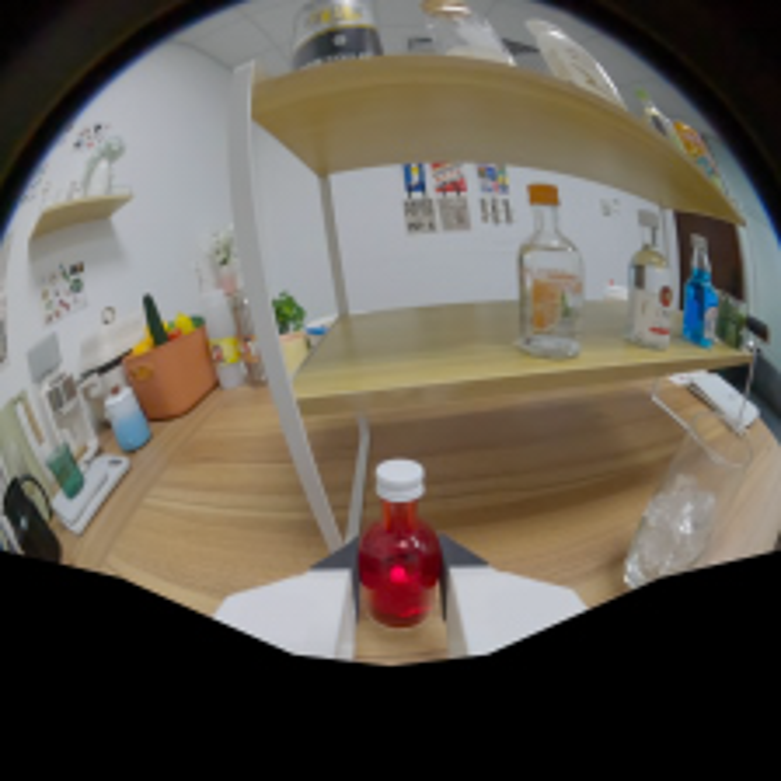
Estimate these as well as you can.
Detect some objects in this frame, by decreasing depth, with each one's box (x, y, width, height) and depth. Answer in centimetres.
green potted plant: [272, 293, 35, 80]; 127.1 cm
clear glass bottle: [230, 289, 35, 98]; 55.1 cm
orange basket: [122, 328, 94, 94]; 47.1 cm
clear glass bottle: [516, 185, 70, 174]; 12.9 cm

